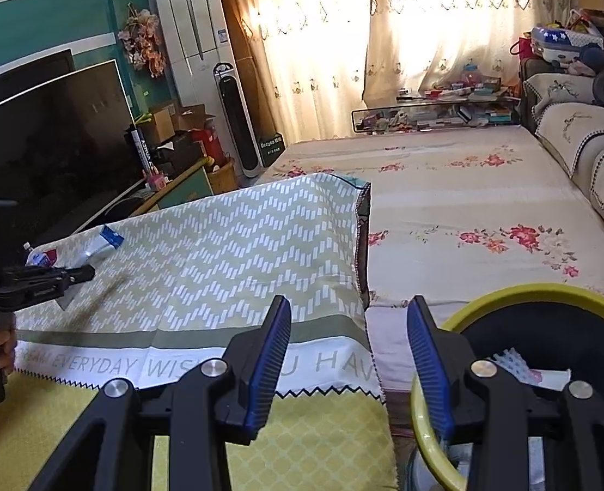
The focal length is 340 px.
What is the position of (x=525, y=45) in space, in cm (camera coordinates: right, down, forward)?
(155.6, -142.5, 166.8)

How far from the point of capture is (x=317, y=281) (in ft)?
1.007

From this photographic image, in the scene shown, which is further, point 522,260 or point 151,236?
point 522,260

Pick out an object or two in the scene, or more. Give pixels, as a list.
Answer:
- television (25,150)

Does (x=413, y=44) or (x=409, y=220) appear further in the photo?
(x=413, y=44)

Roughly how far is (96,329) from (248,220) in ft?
0.779

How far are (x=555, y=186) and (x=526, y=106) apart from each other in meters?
0.984

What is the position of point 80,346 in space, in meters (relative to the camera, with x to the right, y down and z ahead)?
(-0.256, 0.117, 0.309)

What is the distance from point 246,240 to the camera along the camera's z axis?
0.398 metres

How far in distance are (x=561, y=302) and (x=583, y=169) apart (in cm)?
123.1

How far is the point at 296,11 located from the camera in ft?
7.360

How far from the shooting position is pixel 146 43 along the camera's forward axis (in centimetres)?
192.6

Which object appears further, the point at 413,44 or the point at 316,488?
the point at 413,44

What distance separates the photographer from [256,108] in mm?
2620

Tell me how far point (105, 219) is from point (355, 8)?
2308 mm

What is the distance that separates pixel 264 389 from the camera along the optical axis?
0.278 feet

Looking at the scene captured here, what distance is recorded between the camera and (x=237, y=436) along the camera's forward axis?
0.070 meters

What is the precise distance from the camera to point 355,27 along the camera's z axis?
2.210 meters
